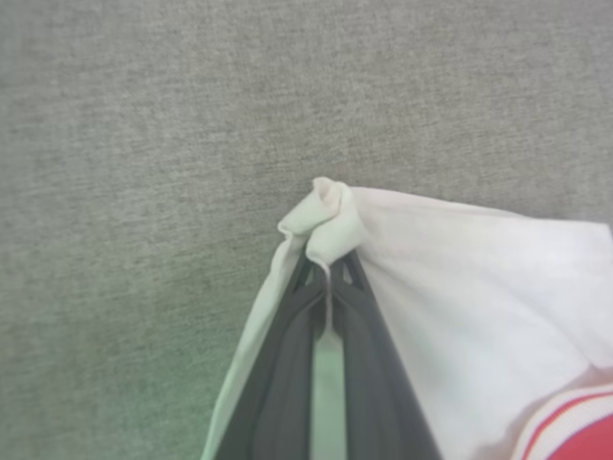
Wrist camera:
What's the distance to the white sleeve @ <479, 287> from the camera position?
~3.9 in.
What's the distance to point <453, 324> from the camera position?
~3.9 in.
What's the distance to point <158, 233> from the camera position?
~3.7 in.
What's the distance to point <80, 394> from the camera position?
~3.8 in.
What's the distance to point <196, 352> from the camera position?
~3.8 in.
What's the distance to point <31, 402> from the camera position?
~3.8 in.
